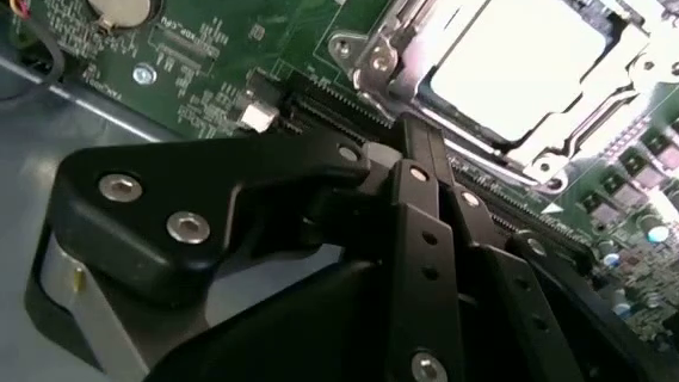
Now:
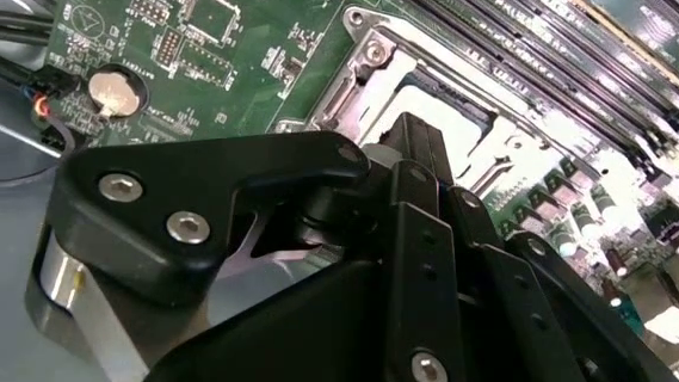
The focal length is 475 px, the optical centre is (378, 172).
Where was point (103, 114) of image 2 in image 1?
[102, 22]
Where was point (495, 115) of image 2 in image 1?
[624, 22]
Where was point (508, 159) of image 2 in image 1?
[632, 86]
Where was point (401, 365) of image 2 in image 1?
on the gripper
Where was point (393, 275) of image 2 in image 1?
on the gripper
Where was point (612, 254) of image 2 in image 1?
out of view
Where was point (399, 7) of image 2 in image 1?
out of view
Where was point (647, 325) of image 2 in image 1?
out of view
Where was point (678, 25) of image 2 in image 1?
out of view
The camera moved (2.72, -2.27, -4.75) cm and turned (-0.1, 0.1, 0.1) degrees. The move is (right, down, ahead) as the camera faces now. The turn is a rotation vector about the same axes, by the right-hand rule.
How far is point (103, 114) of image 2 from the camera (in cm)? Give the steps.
Match in image 1: (102, 22)
Lens distortion: small
Corrected for the turn = (102, 22) rotated by (0.1, -0.1, -0.1) degrees = (100, 21)
Disparity in y = 21 - 114 = -93 px
Pixels from centre = 21 - 172 = -151 px
Depth = (focal length · move down - pixels from centre · move ahead) / disparity = (475 · (-2.27) - (-151) · (-4.75)) / (-93) = (-1078.25 - 717.25) / (-93) = -1795.5 / (-93) = 19.3 cm
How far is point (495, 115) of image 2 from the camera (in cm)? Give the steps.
Match in image 1: (624, 22)
Lens distortion: small
Corrected for the turn = (624, 22) rotated by (0.1, -0.1, -0.1) degrees = (623, 21)
Disparity in x = 623 - 495 = 128 px
Pixels from centre = 623 - 378 = 245 px
Depth = (focal length · move right - pixels from centre · move ahead) / disparity = (475 · 2.72 - 245 · (-4.75)) / 128 = (1292 - (-1163.75)) / 128 = 2455.75 / 128 = 19.2 cm
